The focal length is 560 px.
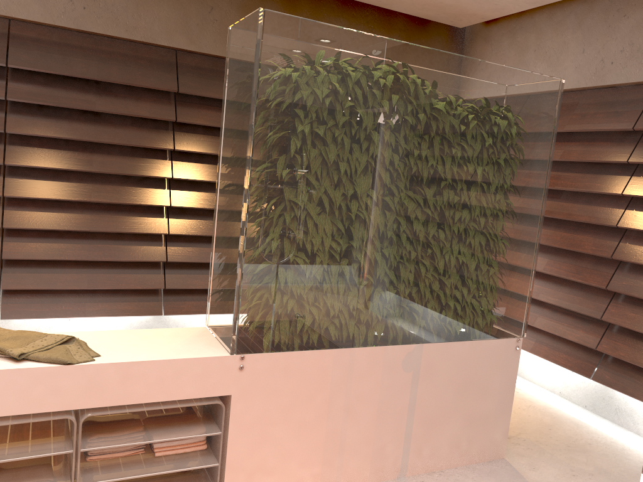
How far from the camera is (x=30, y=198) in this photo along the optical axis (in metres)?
3.38

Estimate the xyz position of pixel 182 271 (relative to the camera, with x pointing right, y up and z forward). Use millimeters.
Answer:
(-977, -214, 3913)

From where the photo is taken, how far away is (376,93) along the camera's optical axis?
6.85 ft

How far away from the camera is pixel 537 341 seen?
3839mm

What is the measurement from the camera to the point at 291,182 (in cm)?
199

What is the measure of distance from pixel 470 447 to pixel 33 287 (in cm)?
271

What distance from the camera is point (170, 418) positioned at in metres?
2.10

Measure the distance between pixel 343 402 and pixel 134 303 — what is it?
2.07 meters

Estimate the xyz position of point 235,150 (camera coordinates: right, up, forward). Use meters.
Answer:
(-0.31, 0.33, 2.02)

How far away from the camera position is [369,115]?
2.09 m

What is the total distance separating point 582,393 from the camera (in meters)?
3.66

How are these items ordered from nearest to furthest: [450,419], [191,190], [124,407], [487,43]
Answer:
1. [124,407]
2. [450,419]
3. [191,190]
4. [487,43]

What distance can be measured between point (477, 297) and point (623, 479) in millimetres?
1156

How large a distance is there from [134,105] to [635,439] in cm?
367

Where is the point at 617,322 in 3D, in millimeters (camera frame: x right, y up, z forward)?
(1737, -481, 3268)

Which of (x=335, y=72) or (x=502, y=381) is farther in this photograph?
(x=502, y=381)

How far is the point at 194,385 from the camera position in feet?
6.41

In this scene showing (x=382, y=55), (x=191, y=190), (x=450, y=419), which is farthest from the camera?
(x=191, y=190)

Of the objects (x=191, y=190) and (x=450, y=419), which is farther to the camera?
(x=191, y=190)

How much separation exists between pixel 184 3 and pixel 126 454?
286cm

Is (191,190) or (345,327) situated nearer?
(345,327)

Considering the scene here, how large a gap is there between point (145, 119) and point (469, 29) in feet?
8.99

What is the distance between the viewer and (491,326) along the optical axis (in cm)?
253
